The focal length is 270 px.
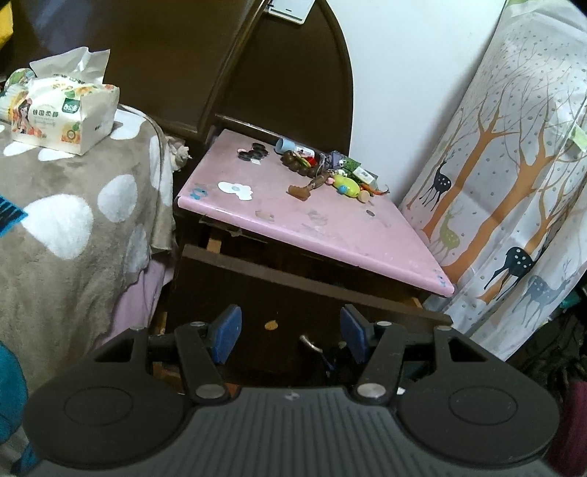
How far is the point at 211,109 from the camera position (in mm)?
415

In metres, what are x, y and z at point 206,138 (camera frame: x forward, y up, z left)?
(0.450, 0.190, 0.151)

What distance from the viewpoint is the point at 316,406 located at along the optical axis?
5.5cm

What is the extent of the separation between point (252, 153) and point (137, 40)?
0.330 meters

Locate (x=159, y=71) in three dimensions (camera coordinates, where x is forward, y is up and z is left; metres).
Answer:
(0.367, 0.300, 0.230)

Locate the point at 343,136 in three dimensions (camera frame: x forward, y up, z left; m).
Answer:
(0.628, 0.265, -0.128)

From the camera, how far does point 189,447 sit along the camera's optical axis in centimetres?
4.0

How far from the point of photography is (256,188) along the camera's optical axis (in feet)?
1.329

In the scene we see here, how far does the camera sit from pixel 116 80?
354 mm

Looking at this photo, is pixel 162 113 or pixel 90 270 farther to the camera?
pixel 162 113

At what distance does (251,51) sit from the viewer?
48.7 centimetres

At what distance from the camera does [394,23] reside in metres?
0.467

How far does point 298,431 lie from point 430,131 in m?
0.802

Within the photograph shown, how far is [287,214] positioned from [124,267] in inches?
9.08

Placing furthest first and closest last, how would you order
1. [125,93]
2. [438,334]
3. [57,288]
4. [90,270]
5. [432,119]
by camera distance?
[432,119]
[125,93]
[90,270]
[57,288]
[438,334]

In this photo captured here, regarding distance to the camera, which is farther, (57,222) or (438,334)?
(57,222)

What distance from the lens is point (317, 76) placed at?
21.07 inches

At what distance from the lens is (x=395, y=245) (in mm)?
466

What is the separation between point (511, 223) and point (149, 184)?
59.7 centimetres

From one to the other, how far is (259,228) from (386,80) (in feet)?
1.733

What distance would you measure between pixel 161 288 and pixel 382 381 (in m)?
0.473

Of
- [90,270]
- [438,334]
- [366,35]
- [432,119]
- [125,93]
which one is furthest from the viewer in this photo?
[432,119]

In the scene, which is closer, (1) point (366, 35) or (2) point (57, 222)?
(2) point (57, 222)
